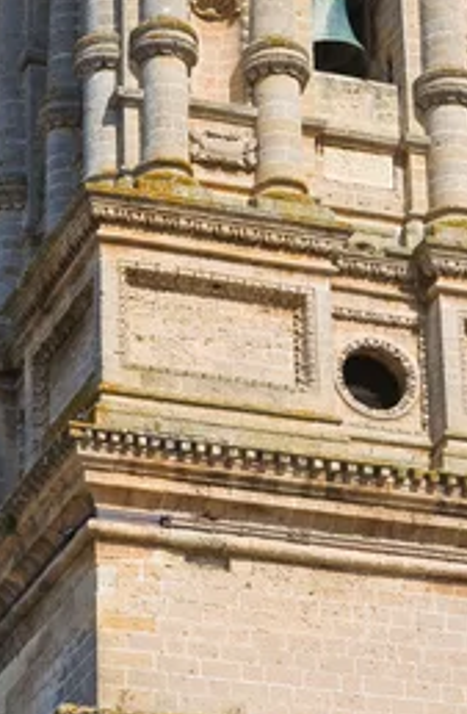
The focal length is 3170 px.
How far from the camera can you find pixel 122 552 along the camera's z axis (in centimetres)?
2659

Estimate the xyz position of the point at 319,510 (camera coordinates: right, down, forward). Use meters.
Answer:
(0.74, 1.32, 27.33)

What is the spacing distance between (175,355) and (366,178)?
3432mm

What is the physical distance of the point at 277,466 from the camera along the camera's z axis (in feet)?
89.1

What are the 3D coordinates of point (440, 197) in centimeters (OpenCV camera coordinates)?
(195, -150, 2984)

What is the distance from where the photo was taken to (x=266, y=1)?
99.0 feet

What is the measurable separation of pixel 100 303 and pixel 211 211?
1.33m

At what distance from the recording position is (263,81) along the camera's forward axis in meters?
29.7

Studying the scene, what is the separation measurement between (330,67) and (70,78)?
2696 millimetres

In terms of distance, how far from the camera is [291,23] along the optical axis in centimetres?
3016

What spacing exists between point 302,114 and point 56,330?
3194 mm

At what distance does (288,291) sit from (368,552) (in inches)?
100

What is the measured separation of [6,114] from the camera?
3249cm

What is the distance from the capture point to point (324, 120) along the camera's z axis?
1184 inches

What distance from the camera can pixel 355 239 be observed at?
29.4 meters

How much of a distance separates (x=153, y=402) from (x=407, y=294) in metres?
3.11

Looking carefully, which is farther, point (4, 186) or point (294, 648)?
point (4, 186)

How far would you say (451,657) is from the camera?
27.5 m

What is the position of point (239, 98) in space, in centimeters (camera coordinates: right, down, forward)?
(5, -245, 3003)
